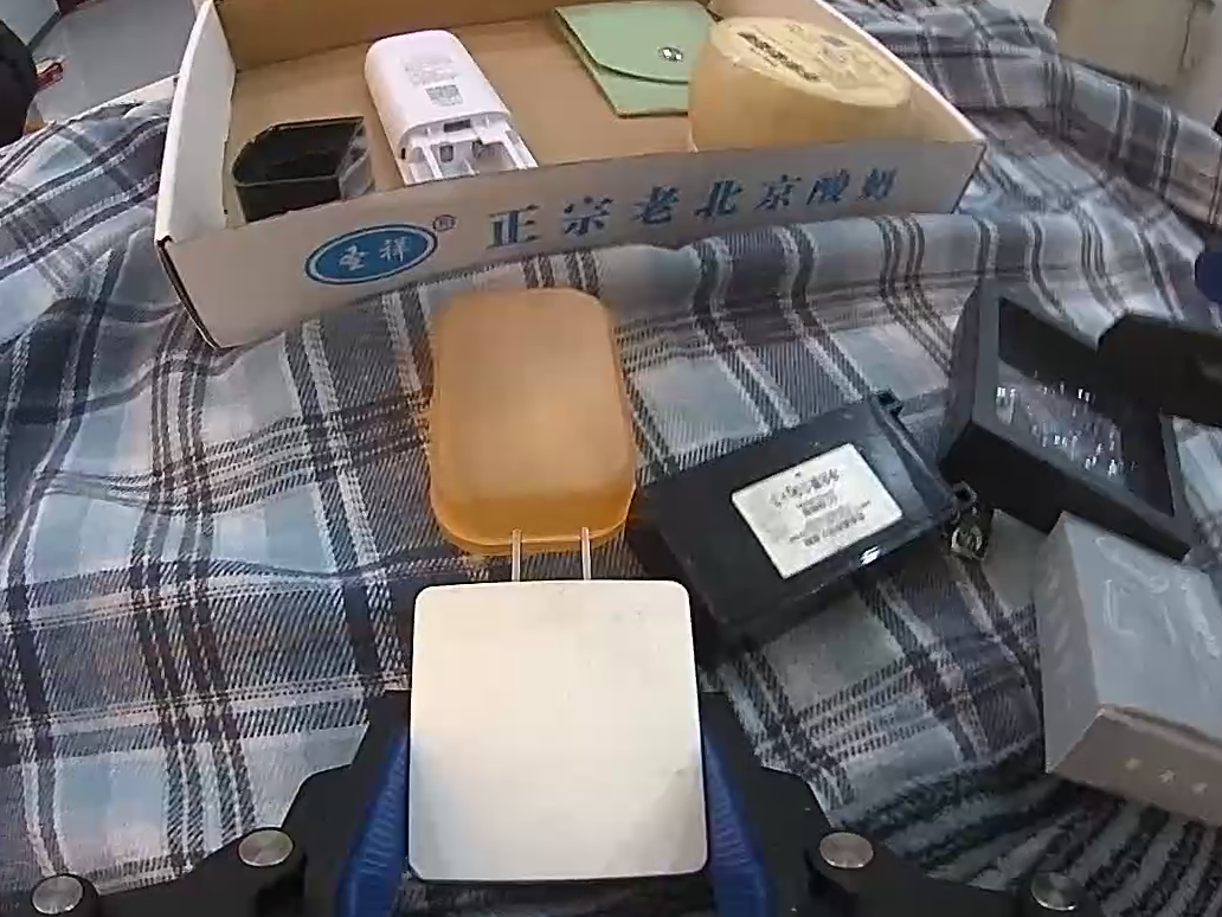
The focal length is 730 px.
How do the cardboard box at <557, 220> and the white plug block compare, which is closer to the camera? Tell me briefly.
Should be the white plug block.

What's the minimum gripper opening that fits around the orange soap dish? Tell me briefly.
Around 0.041 m, I'd say.

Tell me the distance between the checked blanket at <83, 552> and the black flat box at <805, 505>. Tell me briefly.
approx 0.145 m

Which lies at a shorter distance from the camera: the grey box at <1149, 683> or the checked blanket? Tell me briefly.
The nearer one is the grey box.

